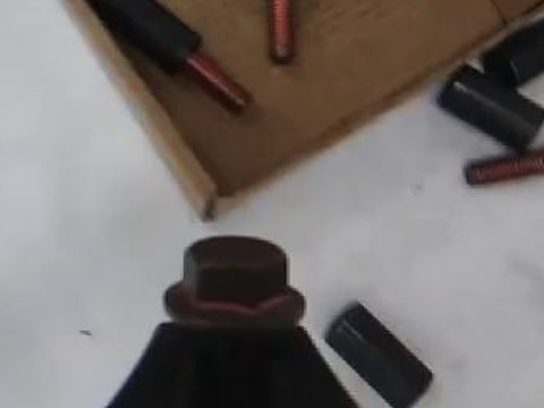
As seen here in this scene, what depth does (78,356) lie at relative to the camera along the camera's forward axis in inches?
10.47

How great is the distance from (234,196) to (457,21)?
0.119 metres

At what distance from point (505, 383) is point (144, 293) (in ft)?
0.430

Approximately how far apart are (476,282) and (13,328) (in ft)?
0.542

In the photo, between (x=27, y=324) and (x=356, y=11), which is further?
(x=356, y=11)

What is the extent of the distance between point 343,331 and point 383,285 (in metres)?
0.028

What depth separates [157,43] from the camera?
0.897 feet

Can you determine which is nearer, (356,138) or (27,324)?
(27,324)

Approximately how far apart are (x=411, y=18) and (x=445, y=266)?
0.096 m

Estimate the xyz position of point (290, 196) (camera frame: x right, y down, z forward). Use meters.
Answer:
(0.007, -0.003, 0.287)

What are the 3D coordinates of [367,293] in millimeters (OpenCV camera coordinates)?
(34, 32, 285)

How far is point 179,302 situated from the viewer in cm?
10.6

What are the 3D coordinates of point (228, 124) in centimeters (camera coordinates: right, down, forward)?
(-1.6, -3.0, 28.7)

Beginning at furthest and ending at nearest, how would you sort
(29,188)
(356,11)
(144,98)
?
(356,11), (29,188), (144,98)

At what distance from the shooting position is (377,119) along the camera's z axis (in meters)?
0.295

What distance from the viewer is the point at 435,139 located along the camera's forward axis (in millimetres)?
299

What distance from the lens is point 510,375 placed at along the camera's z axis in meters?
0.287

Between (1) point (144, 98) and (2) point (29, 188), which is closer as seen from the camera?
(1) point (144, 98)

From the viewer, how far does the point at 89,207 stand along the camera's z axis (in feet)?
0.903

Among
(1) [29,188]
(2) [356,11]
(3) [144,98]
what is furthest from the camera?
(2) [356,11]

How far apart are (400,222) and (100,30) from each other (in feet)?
0.419

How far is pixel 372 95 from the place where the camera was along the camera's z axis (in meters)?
0.297

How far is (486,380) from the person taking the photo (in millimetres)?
285
